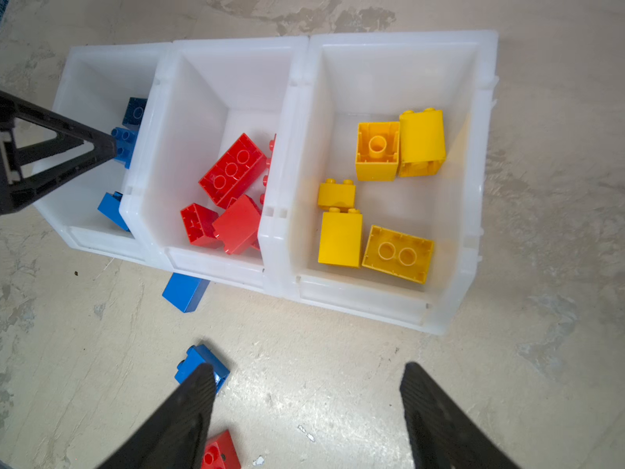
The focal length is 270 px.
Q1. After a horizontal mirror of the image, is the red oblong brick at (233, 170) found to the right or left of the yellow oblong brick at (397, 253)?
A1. right

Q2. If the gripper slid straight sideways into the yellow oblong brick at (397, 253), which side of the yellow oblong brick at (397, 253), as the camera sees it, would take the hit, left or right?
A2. left

